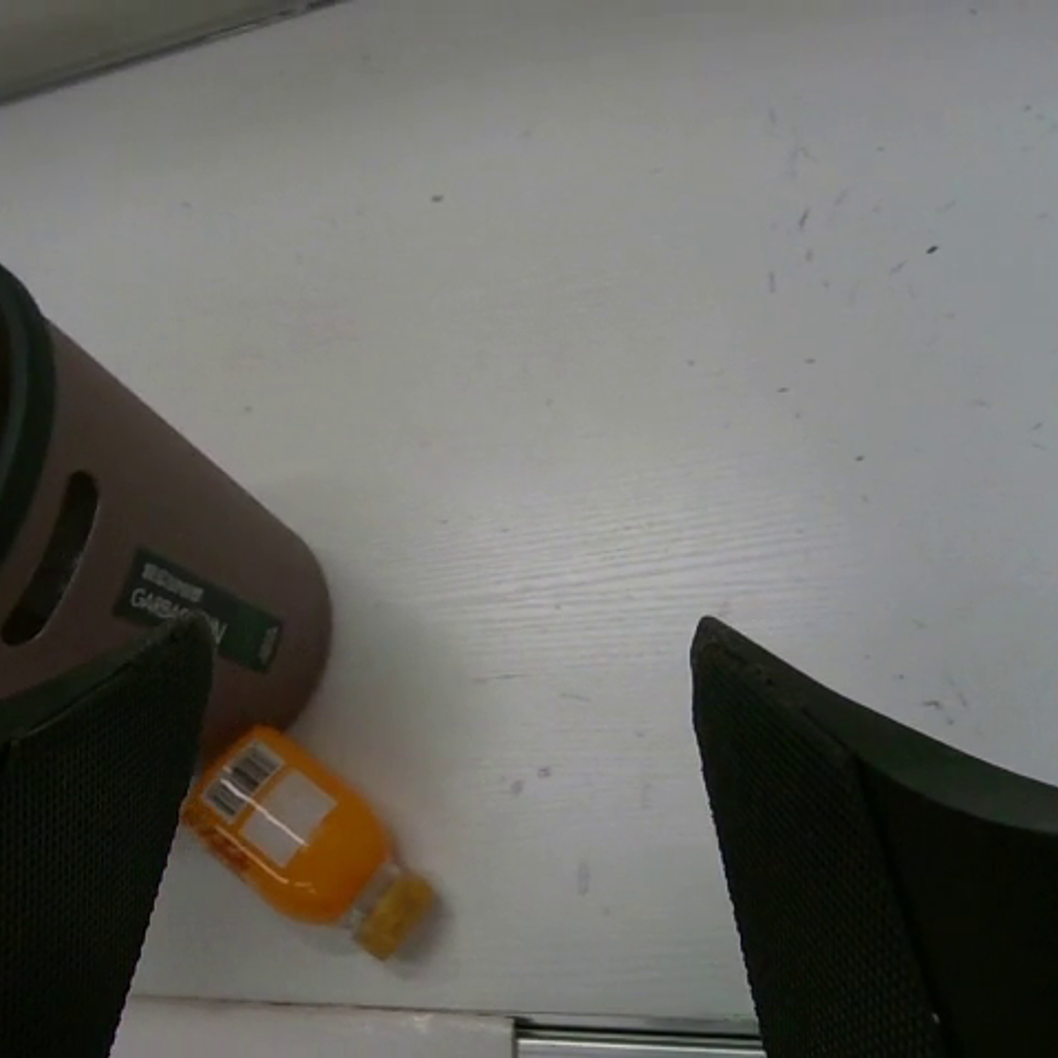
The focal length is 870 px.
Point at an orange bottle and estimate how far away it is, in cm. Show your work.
Location: (281, 821)
Opposite edges: (217, 761), (408, 934)
Apparent span = √((408 − 217)² + (934 − 761)²) = 258 px
True span ≈ 11.8 cm
Distance from the camera = focal length × true span / apparent span = 870 × 11.8 / 258 = 39.8 cm
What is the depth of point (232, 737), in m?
0.427
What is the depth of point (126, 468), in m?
0.314
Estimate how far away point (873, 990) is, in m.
0.079
